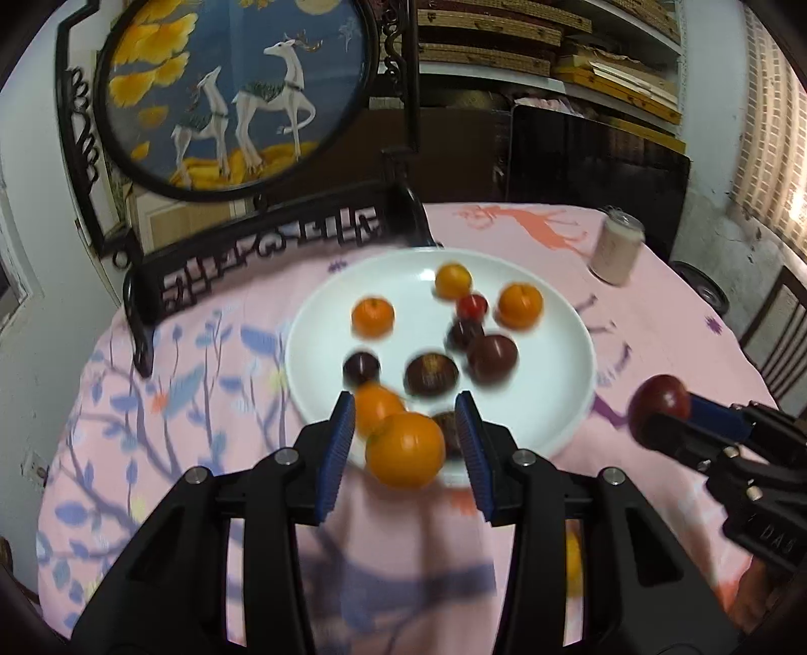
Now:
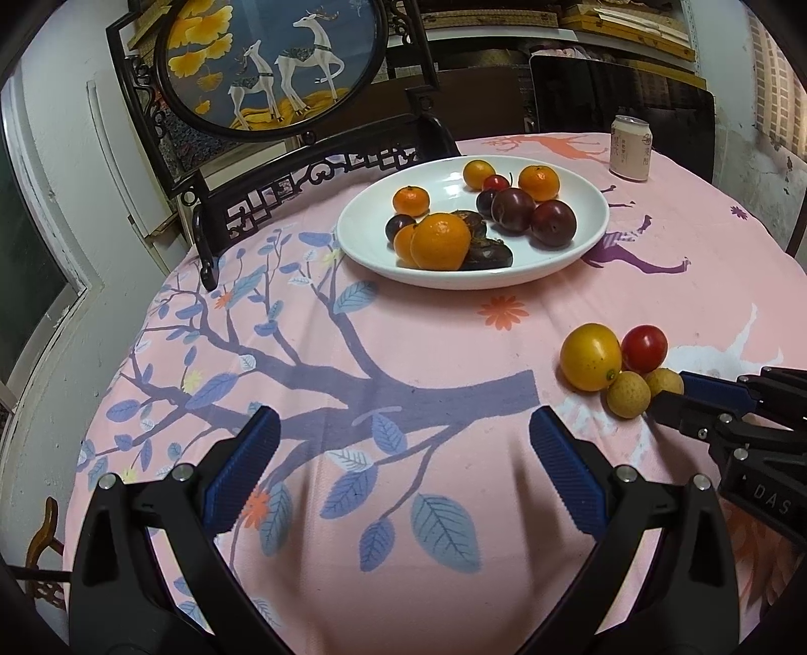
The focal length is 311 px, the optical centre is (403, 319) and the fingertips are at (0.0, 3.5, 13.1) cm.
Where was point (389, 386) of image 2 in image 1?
[351, 567]
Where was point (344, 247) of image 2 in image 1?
[293, 390]
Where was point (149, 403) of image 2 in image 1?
[97, 515]
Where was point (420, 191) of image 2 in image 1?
[385, 306]
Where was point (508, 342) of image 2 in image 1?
[472, 527]
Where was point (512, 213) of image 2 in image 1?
[490, 365]
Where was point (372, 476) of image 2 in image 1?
[345, 647]
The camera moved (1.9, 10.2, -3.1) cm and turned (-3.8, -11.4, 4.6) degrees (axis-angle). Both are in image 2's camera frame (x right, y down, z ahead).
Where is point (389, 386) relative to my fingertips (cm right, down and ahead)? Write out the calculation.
In image 1: (351, 567)
Lens distortion: too large to triangulate
Estimated depth ≈ 18.2 cm
Right of the camera = (x - centre x) × depth / focal length = (389 - 403) × 18.2 / 311 = -0.8 cm
Down from the camera = (y - centre y) × depth / focal length = (386 - 319) × 18.2 / 311 = 3.9 cm
Offset = (right, down, depth) - fingertips = (-0.8, 3.9, 18.2) - (0.0, 3.5, 13.1) = (-0.8, 0.4, 5.1) cm
Would closing now pinch that exact spot? no
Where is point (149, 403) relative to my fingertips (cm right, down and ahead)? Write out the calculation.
In image 1: (97, 515)
Lens distortion: too large to triangulate
Estimated depth ≈ 21.3 cm
Right of the camera ≈ -24.1 cm
Down from the camera ≈ 8.0 cm
Offset = (right, down, depth) - fingertips = (-24.1, 8.0, 21.3) - (0.0, 3.5, 13.1) = (-24.1, 4.5, 8.2) cm
Would closing now pinch that exact spot? no
